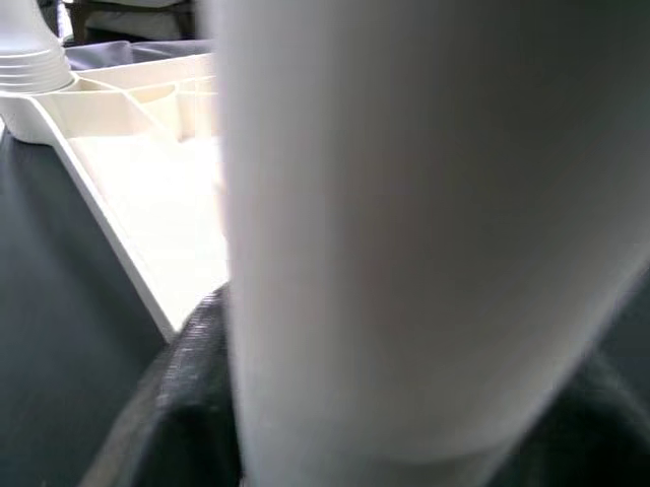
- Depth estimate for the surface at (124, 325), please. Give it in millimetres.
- 165 mm
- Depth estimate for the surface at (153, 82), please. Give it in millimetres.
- 313 mm
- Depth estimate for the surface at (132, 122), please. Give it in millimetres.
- 292 mm
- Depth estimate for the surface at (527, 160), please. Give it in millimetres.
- 44 mm
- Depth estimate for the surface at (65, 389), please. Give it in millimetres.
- 140 mm
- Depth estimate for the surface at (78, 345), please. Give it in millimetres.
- 155 mm
